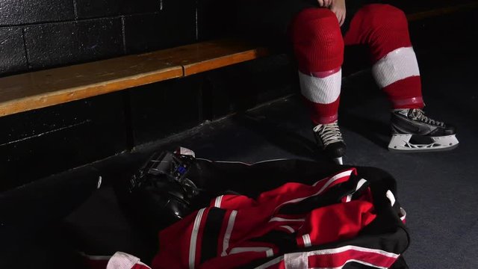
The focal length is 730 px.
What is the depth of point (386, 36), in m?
2.995
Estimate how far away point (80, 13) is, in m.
2.780
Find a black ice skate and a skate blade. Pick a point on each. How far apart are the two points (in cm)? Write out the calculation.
Black ice skate: at (420, 132), depth ≈ 305.6 cm
Skate blade: at (422, 147), depth ≈ 305.8 cm
Offset across the image ≈ 6.3 cm
Depth offset = 305.8 - 305.6 = 0.2 cm
Straight-line distance = sqrt(offset across the image^2 + depth offset^2) = sqrt(6.3^2 + 0.2^2) = 6.3 cm
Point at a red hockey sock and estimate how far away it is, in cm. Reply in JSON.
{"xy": [319, 60], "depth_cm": 281.7}
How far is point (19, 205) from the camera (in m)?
2.653
